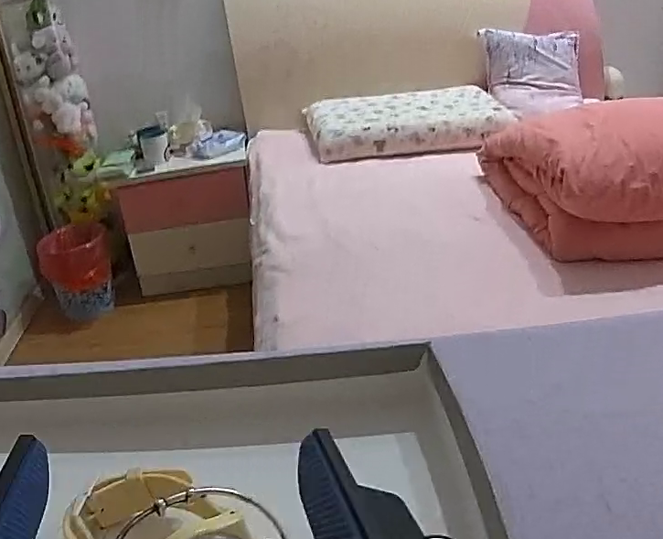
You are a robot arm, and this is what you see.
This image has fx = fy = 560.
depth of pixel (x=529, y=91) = 182.5 cm.
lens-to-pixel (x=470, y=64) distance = 192.9 cm.
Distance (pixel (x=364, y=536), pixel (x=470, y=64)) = 206.8 cm.
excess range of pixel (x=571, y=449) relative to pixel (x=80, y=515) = 5.0 cm.
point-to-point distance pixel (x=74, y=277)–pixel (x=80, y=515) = 167.6 cm.
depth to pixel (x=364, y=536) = 8.5 cm.
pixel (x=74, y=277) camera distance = 169.3 cm.
